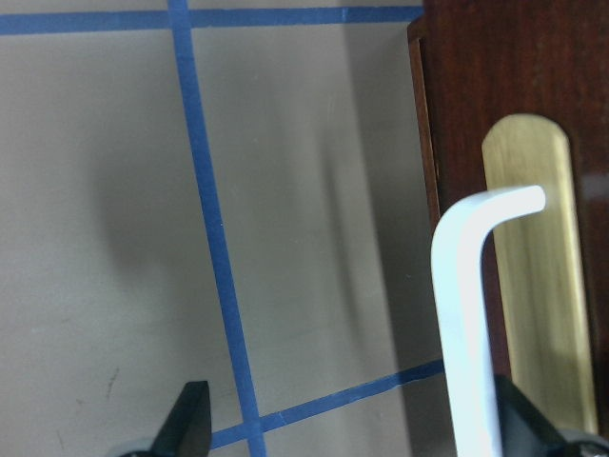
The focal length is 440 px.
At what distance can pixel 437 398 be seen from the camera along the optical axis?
312mm

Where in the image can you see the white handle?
[467, 315]

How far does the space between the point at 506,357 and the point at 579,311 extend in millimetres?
39

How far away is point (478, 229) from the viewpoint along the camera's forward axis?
133 mm

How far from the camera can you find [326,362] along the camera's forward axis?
282mm

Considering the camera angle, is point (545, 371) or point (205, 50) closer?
point (545, 371)

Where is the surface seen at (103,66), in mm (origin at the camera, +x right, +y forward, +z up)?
(-106, 230, 86)

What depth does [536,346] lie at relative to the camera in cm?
15.2

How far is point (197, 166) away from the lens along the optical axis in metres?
0.249

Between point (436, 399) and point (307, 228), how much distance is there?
0.156 metres

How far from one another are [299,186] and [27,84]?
151mm

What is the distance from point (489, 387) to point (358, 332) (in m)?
0.159

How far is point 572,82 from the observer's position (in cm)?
13.6

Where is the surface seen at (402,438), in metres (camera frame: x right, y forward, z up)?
(0.066, 0.304, -0.143)

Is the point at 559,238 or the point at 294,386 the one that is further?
the point at 294,386

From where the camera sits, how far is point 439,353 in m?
0.311

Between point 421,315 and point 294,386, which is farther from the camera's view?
point 421,315

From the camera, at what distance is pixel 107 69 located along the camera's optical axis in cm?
23.1
